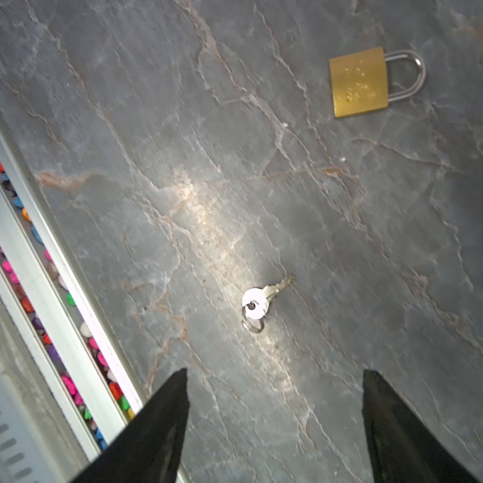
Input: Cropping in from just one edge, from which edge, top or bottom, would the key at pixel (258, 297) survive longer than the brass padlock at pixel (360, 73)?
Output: Top.
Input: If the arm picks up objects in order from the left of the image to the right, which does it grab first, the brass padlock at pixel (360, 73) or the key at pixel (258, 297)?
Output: The key.
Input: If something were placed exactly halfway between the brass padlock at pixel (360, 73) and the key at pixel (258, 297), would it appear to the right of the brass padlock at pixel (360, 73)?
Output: No.
